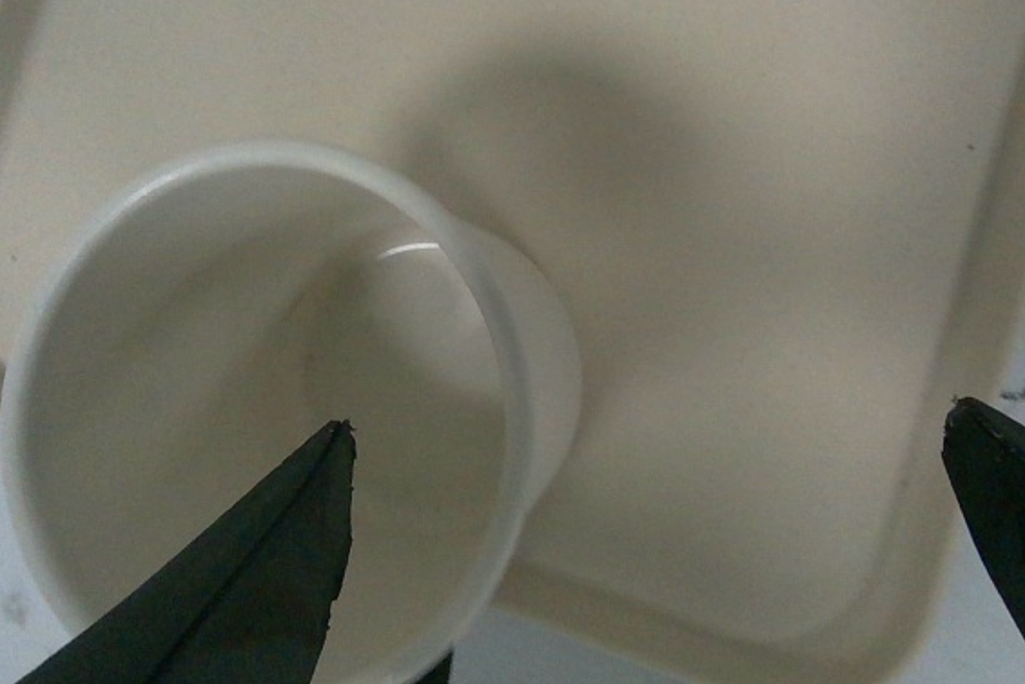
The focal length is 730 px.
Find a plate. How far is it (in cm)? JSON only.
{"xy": [793, 91], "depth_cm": 19.0}
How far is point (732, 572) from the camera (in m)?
0.185
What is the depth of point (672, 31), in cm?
19.6
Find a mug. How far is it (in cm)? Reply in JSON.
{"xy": [251, 363], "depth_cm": 18.3}
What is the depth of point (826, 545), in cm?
18.2
